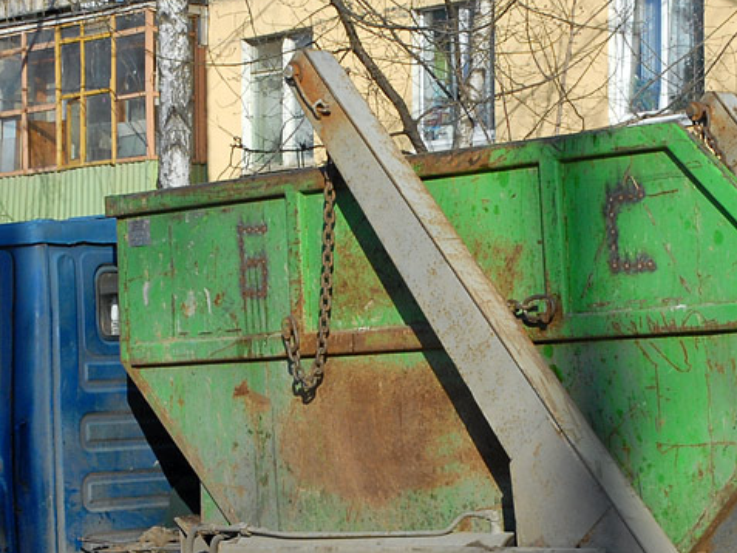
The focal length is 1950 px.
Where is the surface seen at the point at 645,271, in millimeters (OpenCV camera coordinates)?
(859, -17, 6040)

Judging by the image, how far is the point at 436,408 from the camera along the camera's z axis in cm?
660

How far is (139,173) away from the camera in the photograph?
24321mm

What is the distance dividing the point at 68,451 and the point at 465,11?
1077cm

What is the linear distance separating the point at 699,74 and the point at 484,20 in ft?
16.9

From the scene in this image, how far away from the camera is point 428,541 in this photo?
646 centimetres

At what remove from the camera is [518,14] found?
18980mm

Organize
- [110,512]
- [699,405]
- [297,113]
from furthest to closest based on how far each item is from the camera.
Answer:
[297,113] > [110,512] > [699,405]

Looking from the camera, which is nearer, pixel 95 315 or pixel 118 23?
pixel 95 315

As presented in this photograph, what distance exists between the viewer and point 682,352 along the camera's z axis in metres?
5.92

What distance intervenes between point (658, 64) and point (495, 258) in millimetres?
14012

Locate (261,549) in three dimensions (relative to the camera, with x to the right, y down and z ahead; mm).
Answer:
(-380, 971, 6897)

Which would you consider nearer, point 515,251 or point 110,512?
point 515,251

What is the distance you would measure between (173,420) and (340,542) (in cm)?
113

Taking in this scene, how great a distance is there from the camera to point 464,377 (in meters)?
6.27

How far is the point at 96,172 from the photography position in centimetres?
2463

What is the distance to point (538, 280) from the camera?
20.9 ft

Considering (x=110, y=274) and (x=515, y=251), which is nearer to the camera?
(x=515, y=251)

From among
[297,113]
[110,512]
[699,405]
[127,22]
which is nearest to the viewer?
[699,405]

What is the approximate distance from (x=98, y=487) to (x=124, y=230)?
1068 millimetres

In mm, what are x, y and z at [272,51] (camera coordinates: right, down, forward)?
(-1147, -2691, 23564)

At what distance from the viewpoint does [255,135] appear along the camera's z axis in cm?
2369

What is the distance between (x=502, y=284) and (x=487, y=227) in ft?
0.70
